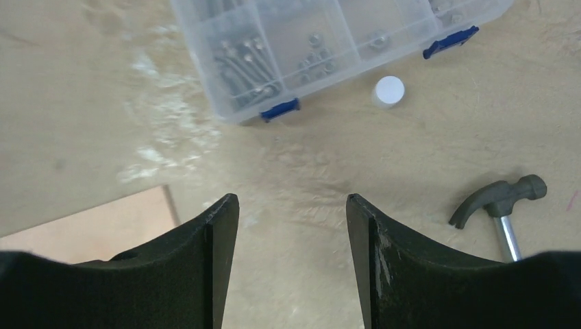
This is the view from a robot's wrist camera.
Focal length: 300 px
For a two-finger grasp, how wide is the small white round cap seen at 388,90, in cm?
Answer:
Looks like 2.2 centimeters.
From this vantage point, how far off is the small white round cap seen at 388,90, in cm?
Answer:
Looks like 20.6 centimeters.
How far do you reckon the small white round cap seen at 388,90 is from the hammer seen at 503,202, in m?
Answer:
Close to 0.112 meters.
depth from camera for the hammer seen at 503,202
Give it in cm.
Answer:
The hammer seen at 503,202 sits about 20.5 centimeters away.
